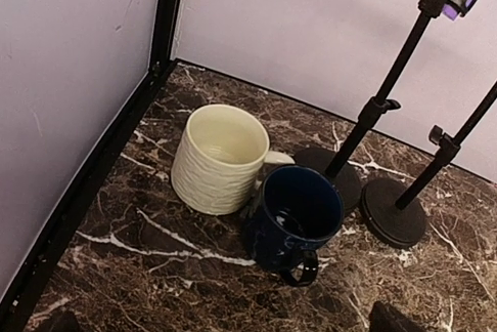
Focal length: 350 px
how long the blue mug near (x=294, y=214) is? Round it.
I'd guess 11 centimetres.

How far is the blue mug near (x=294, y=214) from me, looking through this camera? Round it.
39 centimetres from the camera.

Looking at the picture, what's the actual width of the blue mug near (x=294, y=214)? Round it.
I'd estimate 8 centimetres.

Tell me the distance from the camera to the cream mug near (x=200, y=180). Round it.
It's 36 centimetres away.

